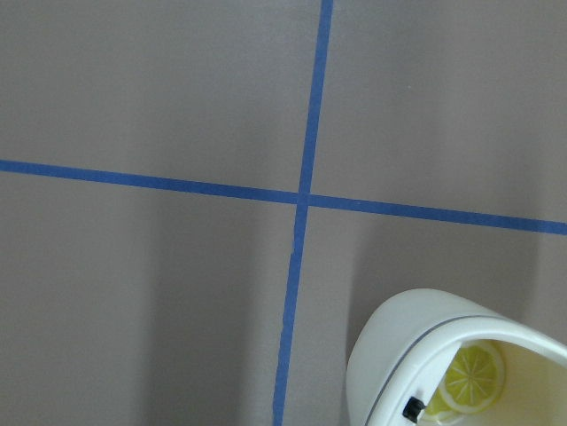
The camera is separated from the point at 473,319 by 216 mm.
The estimated distance from the point at 29,195 to the point at 206,26 is 217 mm.
The Euclidean distance from the point at 219,387 to the point at 473,319 measures 230 mm.
From where the picture was taken, the point at 141,295 is about 359 mm away.
Looking through the camera, the point at 160,185 is about 358 mm away.
